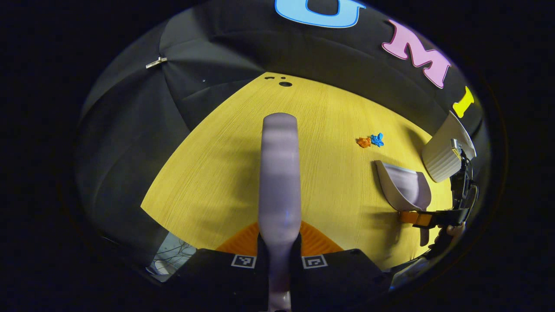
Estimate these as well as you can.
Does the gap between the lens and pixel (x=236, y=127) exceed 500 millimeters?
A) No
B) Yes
A
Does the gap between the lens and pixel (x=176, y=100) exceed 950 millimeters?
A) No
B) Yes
A
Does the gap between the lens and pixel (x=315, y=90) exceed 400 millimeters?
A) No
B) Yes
B
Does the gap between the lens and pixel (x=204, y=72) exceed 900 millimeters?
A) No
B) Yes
A
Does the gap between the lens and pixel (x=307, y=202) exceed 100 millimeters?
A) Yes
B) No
A
